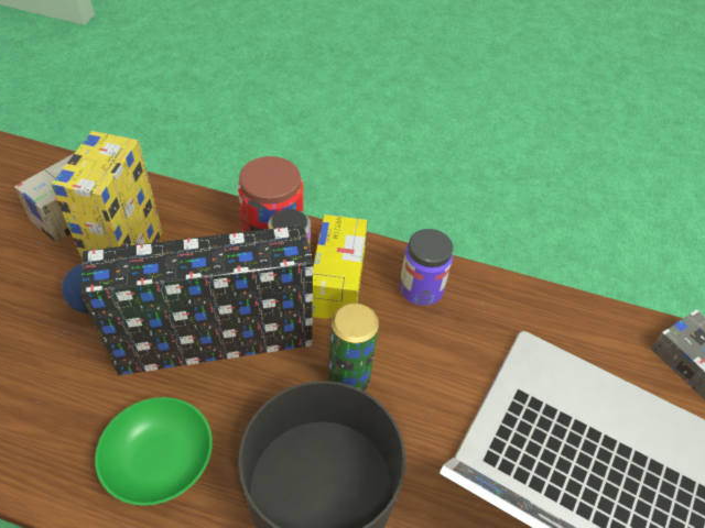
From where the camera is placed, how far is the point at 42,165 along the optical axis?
103.6 cm

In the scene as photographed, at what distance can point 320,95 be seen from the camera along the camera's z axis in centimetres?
250.3

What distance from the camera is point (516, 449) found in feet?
2.50

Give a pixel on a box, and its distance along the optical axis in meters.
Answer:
[703,355], 0.825 meters

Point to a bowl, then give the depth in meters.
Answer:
(153, 451), 0.747 meters

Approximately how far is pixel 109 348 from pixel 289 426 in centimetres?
22.9

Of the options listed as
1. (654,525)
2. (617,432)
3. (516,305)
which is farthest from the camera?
(516,305)

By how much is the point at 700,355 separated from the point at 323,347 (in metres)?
0.49

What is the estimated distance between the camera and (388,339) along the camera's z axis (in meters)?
0.86

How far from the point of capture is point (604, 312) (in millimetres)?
912

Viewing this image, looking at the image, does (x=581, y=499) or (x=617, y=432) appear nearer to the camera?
(x=581, y=499)

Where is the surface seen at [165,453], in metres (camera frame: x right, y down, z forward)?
(-0.214, 0.218, 0.746)

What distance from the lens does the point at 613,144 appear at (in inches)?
95.07

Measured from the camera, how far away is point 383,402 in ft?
2.65

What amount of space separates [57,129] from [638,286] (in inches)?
79.55

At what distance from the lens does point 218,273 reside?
0.70 meters

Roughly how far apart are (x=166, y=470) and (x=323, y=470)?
17.6cm

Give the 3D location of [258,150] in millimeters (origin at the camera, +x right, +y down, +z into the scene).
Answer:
(-331, -402, 2283)

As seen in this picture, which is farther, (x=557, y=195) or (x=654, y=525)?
(x=557, y=195)
